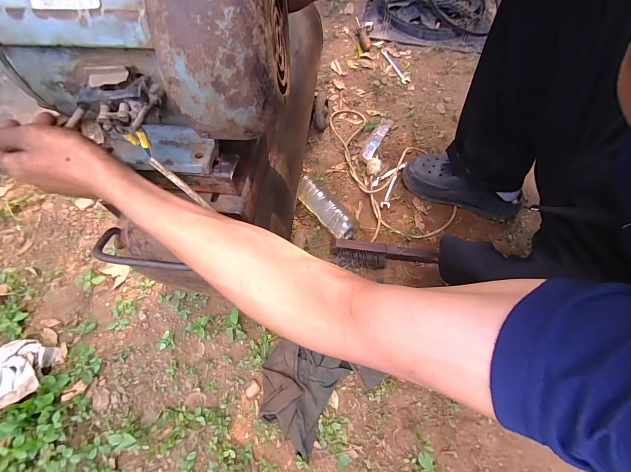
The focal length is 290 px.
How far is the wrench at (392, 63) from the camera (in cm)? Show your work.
Edge pixels: (380, 50), (409, 83)
Physical size parallel to the image plane ≈ 15.0 cm
Size in the image = √((409 - 380)² + (83 - 50)²) = 44 px
Distance from the camera = focal length · physical size / size in the image = 290 · 15.0 / 44 = 98.9 cm
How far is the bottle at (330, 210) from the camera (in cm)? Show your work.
Edge pixels: (299, 181), (353, 235)
Physical size parallel to the image plane ≈ 17.7 cm
Size in the image = √((353 - 299)² + (235 - 181)²) = 76 px
Distance from the camera = focal length · physical size / size in the image = 290 · 17.7 / 76 = 67.5 cm
